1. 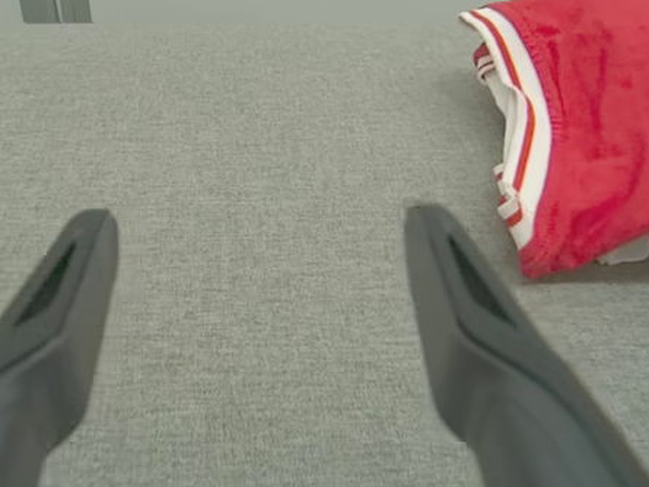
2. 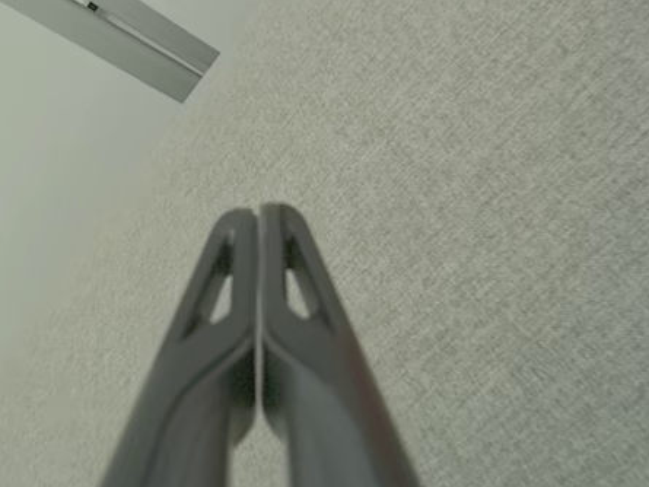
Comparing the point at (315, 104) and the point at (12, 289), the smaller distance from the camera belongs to the point at (315, 104).
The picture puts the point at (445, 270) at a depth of 0.220 metres.
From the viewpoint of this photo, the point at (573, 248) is 0.193 metres away.
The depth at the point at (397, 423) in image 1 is 0.229 metres.
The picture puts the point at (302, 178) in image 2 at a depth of 0.291 metres.
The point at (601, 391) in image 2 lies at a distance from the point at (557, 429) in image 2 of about 0.013 metres.
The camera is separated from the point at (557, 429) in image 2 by 0.180 metres.
